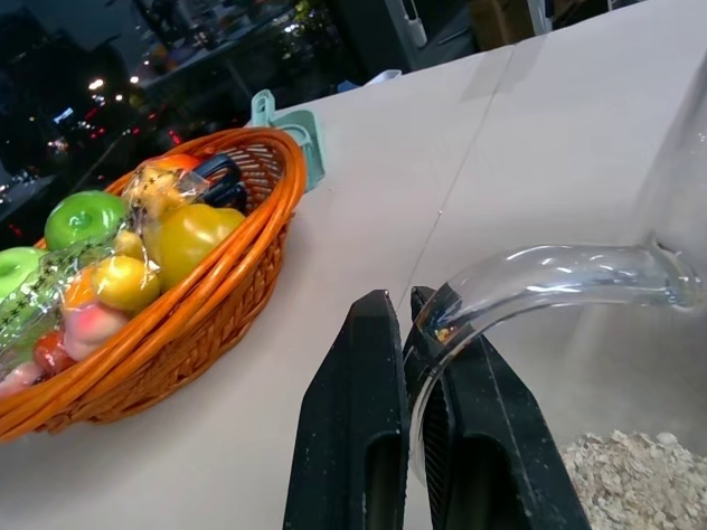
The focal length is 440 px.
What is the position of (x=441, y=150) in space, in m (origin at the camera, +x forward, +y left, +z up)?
(0.321, -0.064, 0.083)

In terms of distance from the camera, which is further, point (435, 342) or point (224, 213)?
point (224, 213)

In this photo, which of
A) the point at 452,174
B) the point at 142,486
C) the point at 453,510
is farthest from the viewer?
the point at 452,174

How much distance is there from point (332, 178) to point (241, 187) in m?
0.072

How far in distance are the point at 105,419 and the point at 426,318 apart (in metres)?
0.247

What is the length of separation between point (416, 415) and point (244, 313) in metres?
0.195

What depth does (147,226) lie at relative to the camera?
227 millimetres

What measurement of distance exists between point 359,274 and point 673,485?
0.165 meters

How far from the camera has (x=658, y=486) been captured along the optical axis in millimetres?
125

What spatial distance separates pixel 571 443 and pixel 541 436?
10.3 cm

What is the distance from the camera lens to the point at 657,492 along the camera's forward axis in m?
0.125

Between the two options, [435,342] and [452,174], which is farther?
[452,174]

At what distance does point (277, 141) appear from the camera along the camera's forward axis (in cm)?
30.9

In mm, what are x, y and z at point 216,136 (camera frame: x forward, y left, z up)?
(369, 114, 107)

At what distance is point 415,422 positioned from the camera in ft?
0.239

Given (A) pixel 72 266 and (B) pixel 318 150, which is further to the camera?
(B) pixel 318 150

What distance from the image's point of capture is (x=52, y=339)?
0.727ft

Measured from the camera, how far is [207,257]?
21.5cm

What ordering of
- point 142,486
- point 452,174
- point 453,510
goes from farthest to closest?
point 452,174, point 142,486, point 453,510

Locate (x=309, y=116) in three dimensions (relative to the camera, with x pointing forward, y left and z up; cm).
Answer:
(41.8, 4.1, 14.0)

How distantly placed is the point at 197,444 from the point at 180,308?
0.225 ft

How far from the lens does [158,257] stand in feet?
0.737

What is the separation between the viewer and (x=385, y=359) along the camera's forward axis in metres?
0.069
